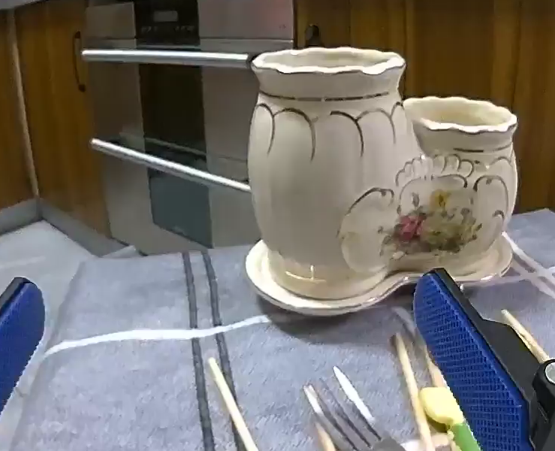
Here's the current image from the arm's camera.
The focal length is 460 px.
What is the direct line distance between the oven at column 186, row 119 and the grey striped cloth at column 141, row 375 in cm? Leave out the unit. 68.0
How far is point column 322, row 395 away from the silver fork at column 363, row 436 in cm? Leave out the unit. 3.5
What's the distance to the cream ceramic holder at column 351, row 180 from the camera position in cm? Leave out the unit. 23.0
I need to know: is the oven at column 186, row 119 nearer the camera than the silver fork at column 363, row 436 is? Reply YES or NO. NO.
